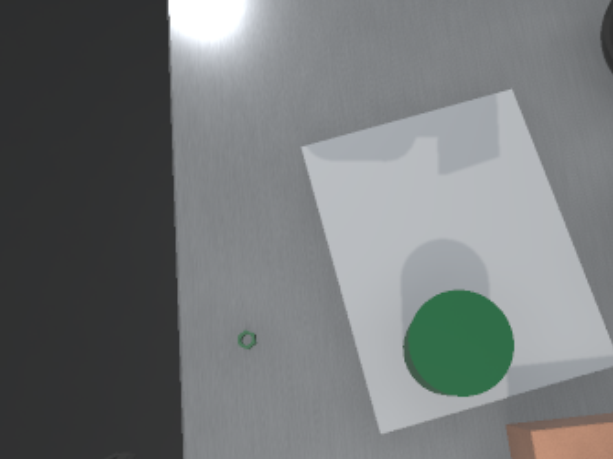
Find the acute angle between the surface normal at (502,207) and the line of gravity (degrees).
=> 0
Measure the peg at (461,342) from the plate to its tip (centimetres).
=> 6
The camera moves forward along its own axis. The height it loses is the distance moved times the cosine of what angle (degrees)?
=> 16
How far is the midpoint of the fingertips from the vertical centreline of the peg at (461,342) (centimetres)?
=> 6
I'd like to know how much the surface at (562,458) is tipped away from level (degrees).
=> 0
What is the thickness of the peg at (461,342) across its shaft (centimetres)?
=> 5
